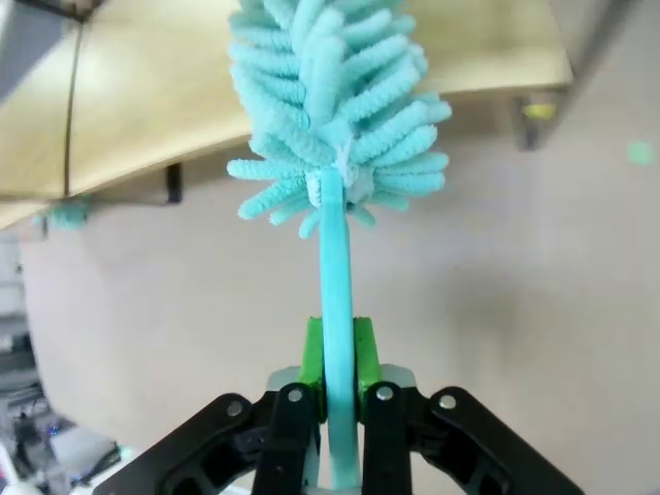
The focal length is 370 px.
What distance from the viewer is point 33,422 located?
1.484 meters

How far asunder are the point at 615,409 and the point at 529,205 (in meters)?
0.225

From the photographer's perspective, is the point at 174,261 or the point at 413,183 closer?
the point at 413,183

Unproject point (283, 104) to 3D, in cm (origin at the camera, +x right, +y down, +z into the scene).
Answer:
(-1.7, -5.6, 13.0)

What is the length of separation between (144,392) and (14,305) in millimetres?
2750

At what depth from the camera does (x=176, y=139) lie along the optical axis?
23.2cm

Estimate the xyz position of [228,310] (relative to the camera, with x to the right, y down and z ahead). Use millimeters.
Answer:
(-118, 65, 421)

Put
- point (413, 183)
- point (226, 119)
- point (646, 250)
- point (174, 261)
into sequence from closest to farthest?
point (413, 183)
point (226, 119)
point (646, 250)
point (174, 261)

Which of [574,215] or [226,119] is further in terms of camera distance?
[574,215]

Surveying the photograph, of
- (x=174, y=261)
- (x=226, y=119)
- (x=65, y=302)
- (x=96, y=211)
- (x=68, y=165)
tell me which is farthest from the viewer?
(x=65, y=302)

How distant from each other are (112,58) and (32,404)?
236.0cm

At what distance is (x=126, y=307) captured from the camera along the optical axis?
19.54 inches

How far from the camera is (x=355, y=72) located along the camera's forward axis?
0.406ft

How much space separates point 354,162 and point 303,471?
0.102 m

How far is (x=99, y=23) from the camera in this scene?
27.2 centimetres

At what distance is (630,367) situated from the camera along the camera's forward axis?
0.260 m

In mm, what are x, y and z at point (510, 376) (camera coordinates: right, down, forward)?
(171, 114, 308)

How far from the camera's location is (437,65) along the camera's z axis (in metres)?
0.165

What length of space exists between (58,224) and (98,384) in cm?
30.0

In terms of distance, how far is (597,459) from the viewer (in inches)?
10.77

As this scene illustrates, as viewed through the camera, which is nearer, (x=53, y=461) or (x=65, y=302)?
(x=65, y=302)

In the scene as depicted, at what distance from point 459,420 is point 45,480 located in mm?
2532

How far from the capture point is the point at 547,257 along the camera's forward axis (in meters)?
0.289
